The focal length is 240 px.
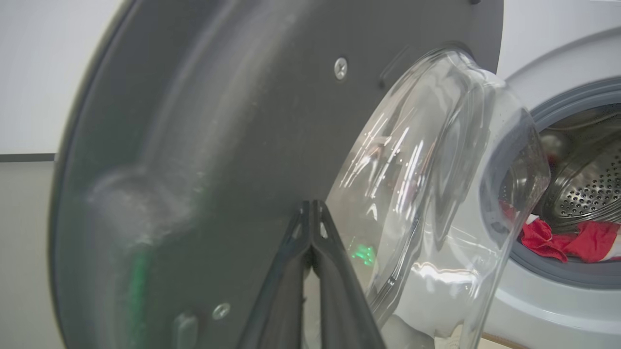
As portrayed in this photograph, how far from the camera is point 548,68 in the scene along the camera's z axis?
32.7 cm

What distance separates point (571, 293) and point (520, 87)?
0.39m

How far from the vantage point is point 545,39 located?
1.000 feet

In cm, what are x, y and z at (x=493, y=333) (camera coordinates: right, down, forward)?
(39.7, 31.7, 49.9)

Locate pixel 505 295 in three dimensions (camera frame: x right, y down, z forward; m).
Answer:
(0.395, 0.219, 0.466)

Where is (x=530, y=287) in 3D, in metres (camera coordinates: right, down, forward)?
(0.430, 0.193, 0.445)

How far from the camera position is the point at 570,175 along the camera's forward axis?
0.61m

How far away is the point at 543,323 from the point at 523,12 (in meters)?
0.55

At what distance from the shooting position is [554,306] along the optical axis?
431mm

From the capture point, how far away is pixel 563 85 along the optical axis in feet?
1.07

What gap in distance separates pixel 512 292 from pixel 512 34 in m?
0.47

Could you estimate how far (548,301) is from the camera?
0.43 m

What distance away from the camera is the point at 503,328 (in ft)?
1.59

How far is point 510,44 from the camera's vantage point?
32.7cm

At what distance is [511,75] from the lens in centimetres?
34.7

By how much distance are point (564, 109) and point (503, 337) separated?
1.532ft
